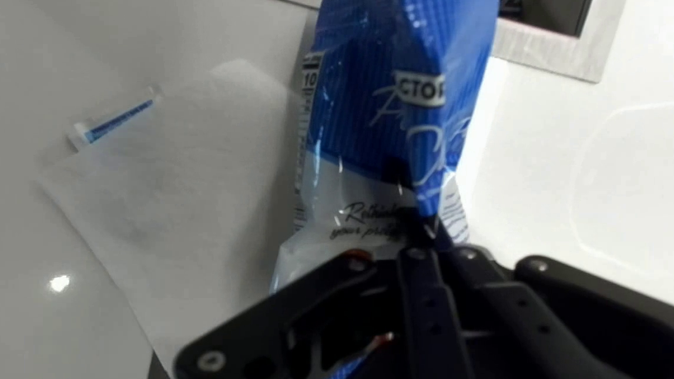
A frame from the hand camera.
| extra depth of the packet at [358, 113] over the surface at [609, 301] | 4.1 centimeters. |
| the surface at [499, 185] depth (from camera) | 21.8 centimeters. |
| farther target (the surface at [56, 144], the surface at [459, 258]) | The surface at [56, 144]. |
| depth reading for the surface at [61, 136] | 21.6 centimeters. |
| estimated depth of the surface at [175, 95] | 21.0 centimeters. |
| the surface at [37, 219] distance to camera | 22.1 centimeters. |
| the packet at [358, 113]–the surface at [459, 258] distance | 5.7 centimeters. |
